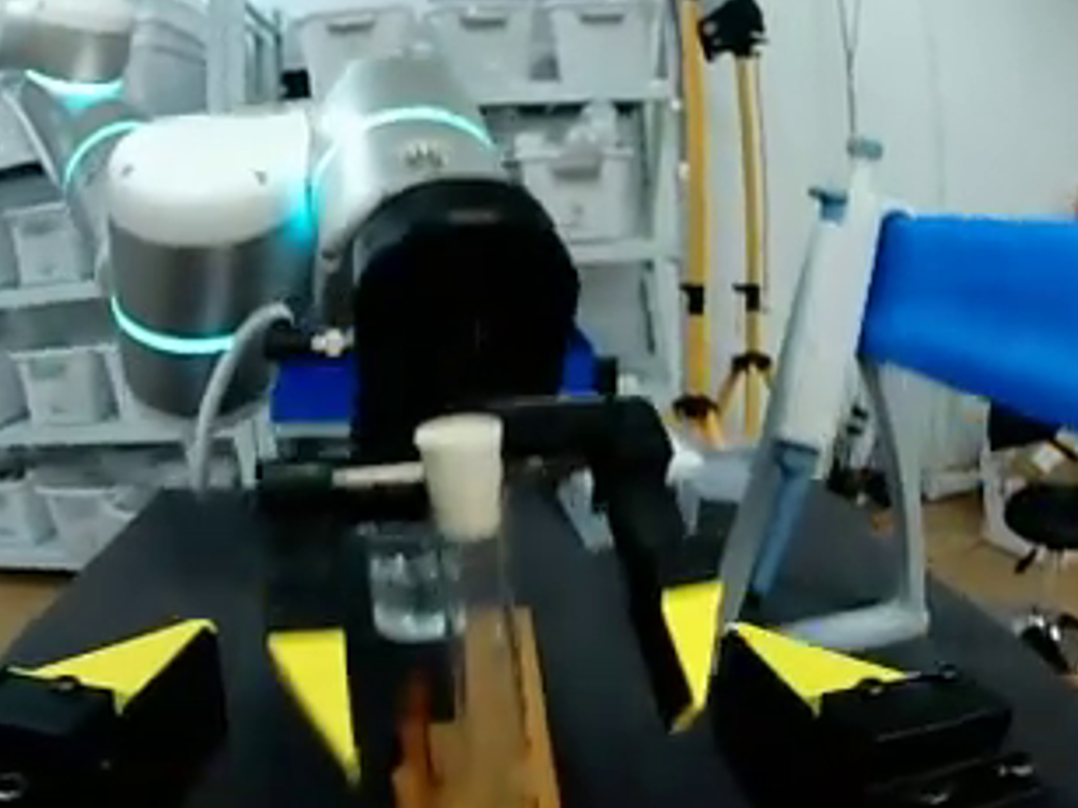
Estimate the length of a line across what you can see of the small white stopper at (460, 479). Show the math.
Actual size ≈ 3.2 cm
Endpoints: (455, 414), (466, 540)
Apparent size = sqrt((466 - 455)^2 + (540 - 414)^2) = 126 px
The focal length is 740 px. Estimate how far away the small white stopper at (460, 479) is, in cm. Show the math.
Distance = focal length * actual size / apparent size = 740 * 3.2 / 126 = 18.8 cm
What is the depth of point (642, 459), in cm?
23.4
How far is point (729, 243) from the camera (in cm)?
233.6
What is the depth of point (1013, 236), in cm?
21.2
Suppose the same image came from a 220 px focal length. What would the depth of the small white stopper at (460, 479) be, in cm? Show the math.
Distance = focal length * actual size / apparent size = 220 * 3.2 / 126 = 5.6 cm
